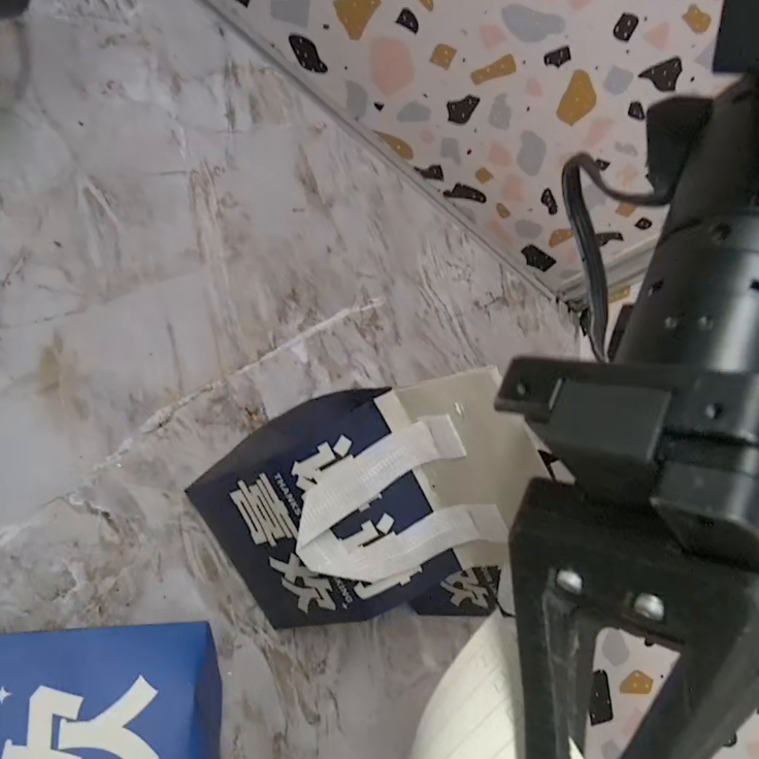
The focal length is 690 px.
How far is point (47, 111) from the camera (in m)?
0.486
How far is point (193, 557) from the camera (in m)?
0.488
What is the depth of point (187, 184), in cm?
55.7
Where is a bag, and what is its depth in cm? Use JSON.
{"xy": [357, 509], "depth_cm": 41.9}
